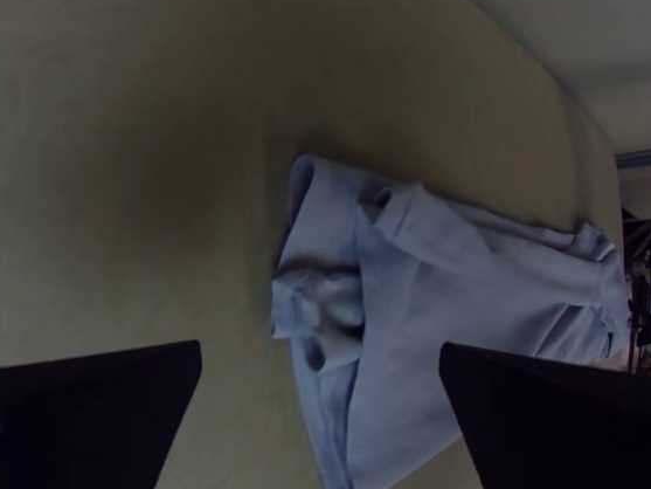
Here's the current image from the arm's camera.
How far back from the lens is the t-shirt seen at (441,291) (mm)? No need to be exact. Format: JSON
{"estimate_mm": 260}
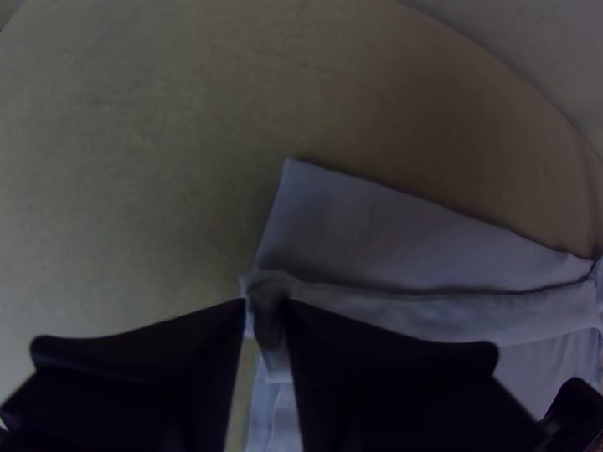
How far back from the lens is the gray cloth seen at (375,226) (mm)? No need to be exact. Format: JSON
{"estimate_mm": 153}
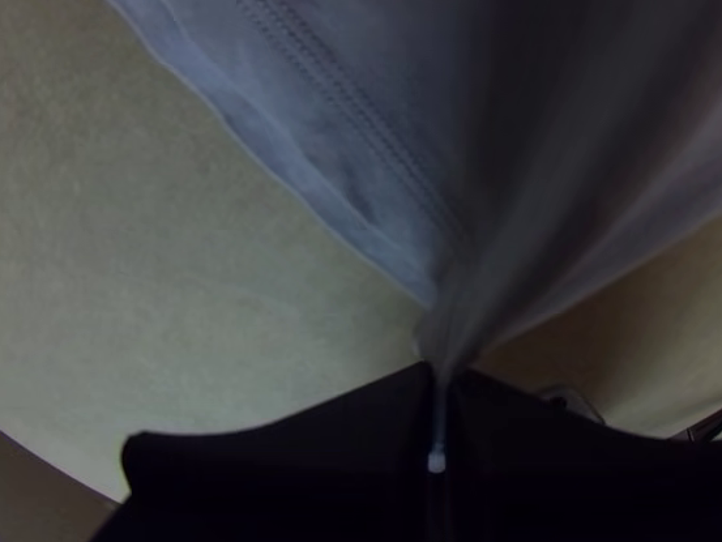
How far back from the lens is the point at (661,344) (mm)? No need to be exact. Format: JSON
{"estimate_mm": 136}
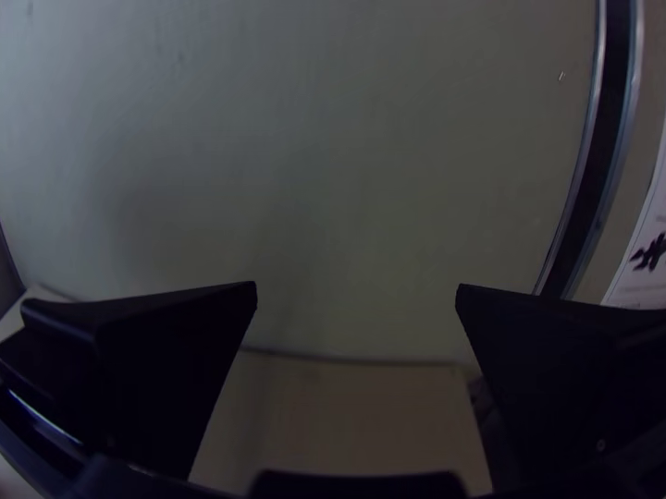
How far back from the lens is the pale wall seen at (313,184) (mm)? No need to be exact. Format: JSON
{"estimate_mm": 466}
